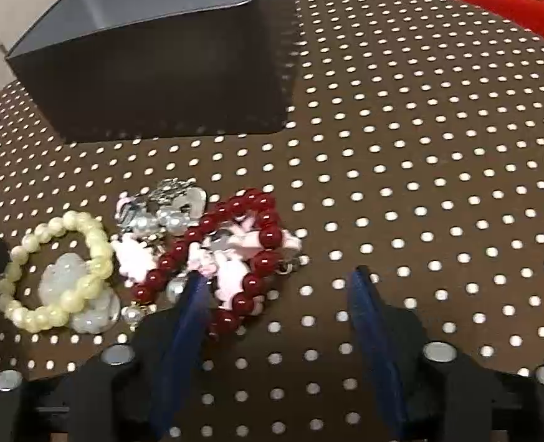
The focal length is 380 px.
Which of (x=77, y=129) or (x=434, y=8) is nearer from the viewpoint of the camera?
(x=77, y=129)

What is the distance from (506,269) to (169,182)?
0.149 m

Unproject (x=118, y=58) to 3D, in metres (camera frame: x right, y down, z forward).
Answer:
(-0.069, -0.071, 0.152)

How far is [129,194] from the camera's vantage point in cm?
17.9

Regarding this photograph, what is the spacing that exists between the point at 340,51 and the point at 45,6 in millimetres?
854

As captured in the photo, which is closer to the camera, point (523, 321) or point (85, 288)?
point (523, 321)

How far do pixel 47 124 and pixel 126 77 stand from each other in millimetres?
114

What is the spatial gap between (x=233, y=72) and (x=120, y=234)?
0.084 meters

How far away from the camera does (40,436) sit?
6.1 centimetres

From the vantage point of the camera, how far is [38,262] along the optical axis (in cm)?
16.7

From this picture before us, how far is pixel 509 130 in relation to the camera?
158 millimetres

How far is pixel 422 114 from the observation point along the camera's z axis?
173mm

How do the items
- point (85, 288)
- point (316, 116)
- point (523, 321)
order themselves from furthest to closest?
point (316, 116)
point (85, 288)
point (523, 321)

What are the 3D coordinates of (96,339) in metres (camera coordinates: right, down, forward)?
(-0.071, 0.049, 0.141)

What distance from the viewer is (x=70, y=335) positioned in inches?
5.63

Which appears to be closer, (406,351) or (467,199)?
(406,351)

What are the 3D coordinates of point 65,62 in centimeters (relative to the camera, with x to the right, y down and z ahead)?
(-10.0, -7.4, 15.6)

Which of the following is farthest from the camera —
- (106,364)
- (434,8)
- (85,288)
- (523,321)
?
(434,8)

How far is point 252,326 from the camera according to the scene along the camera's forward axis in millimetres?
134

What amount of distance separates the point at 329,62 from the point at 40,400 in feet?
0.686

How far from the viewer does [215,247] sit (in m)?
0.143

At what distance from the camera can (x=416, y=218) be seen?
5.70 inches

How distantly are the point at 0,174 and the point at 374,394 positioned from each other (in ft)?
0.824
